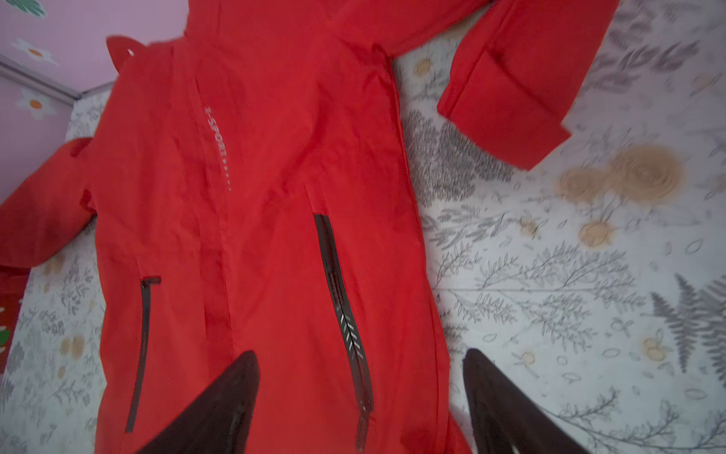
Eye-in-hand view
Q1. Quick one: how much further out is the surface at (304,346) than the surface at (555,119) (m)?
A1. The surface at (304,346) is 0.076 meters farther back.

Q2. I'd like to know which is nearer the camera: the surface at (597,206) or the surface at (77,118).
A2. The surface at (597,206), by the look of it.

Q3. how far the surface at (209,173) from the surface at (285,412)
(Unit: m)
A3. The distance is about 0.271 meters.

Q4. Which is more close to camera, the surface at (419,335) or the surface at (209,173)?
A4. The surface at (419,335), it seems.

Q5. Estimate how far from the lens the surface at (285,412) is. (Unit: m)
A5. Estimated at 0.257 meters.

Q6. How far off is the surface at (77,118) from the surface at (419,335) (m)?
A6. Somewhere around 0.857 meters.

